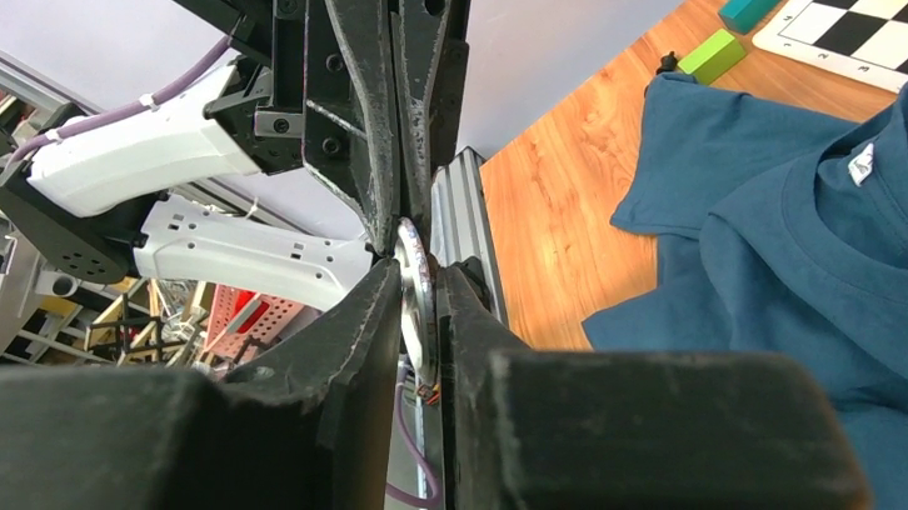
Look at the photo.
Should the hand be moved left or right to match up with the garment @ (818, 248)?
right
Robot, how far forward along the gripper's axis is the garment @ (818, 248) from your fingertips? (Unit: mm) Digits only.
98
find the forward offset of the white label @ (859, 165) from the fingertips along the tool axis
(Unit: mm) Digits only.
129
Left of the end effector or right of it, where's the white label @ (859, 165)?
right
